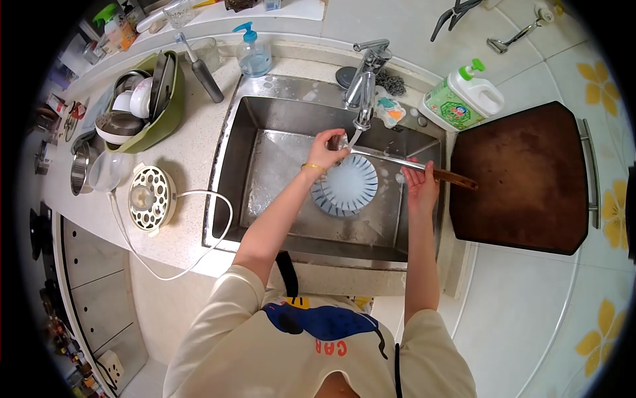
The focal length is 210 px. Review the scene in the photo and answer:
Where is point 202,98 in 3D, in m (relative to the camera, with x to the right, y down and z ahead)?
(-0.340, -0.305, 0.403)

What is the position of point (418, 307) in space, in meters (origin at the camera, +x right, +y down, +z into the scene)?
(0.170, 0.184, 0.343)

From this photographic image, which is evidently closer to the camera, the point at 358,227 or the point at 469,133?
the point at 469,133

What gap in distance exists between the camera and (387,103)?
0.46m

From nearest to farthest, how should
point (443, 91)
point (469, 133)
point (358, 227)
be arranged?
1. point (443, 91)
2. point (469, 133)
3. point (358, 227)

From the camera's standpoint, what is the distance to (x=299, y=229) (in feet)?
2.19

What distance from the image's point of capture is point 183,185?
398 mm

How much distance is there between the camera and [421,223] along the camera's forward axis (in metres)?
0.37

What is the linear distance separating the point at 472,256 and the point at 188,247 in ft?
2.43

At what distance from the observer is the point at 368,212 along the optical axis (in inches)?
27.46

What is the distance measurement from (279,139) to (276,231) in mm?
431

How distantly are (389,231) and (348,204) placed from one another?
0.654 ft

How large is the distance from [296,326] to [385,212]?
0.54 metres

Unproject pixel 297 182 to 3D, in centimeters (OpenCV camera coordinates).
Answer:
(-6.2, -5.8, 38.1)

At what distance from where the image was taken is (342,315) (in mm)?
289

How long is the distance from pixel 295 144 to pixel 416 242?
1.588ft

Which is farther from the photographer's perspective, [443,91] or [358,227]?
[358,227]

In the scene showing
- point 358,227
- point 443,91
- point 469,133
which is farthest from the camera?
point 358,227

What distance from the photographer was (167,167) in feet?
1.29

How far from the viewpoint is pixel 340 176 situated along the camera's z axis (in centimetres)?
60.8

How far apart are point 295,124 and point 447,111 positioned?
0.45 metres

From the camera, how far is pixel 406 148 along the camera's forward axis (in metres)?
0.74
